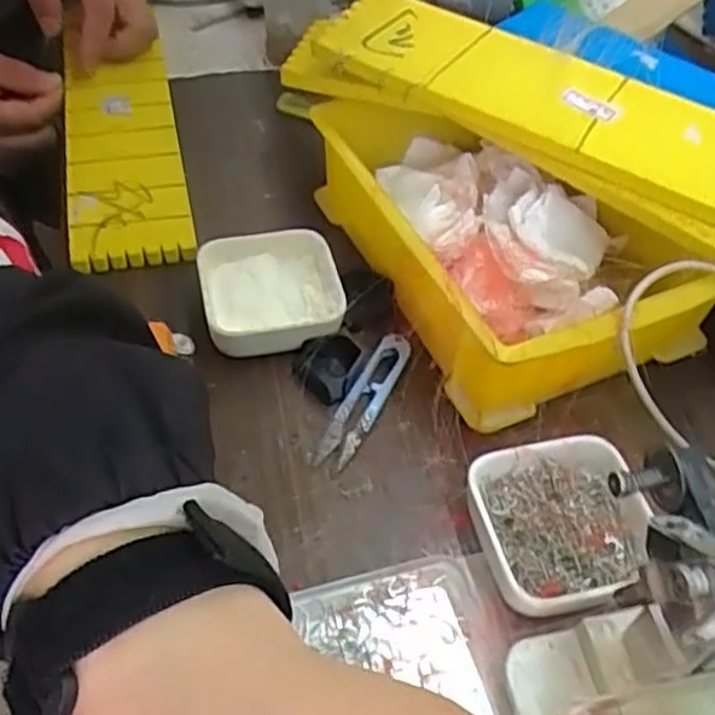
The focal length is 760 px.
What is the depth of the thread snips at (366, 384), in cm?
43.9
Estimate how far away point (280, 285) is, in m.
0.46
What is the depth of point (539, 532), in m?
0.36
